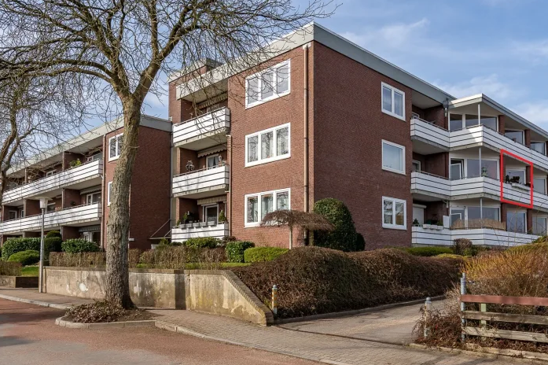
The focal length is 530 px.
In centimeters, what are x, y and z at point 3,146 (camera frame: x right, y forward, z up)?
(-1236, 2502, 162)

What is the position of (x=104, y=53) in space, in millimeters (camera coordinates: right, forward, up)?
(-4043, 13001, 3061)

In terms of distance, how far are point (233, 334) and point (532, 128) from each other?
3214cm

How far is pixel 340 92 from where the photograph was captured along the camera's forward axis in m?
22.9

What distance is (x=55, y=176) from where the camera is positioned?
3938 cm

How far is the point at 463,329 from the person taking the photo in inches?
348

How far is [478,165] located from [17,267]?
2650cm

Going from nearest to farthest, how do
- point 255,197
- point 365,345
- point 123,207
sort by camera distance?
point 365,345
point 123,207
point 255,197

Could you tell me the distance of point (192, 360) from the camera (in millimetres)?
8800

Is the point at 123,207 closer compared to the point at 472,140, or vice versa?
the point at 123,207

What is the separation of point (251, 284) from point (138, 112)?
5363mm

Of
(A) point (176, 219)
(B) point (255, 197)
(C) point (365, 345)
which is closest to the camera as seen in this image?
(C) point (365, 345)

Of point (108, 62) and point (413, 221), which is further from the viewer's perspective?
point (413, 221)

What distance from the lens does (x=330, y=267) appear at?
14.1 m

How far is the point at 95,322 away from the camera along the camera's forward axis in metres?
12.9

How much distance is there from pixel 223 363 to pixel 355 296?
21.6 ft

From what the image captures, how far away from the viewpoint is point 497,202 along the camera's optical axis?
102 ft

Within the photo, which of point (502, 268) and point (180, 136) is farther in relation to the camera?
point (180, 136)

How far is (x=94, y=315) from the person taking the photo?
13.0 meters

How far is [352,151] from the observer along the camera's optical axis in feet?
75.8

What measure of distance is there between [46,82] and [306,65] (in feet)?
37.8

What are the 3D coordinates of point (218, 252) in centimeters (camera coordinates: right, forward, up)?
(-217, 2081, -272)

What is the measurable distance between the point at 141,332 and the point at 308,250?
15.4ft
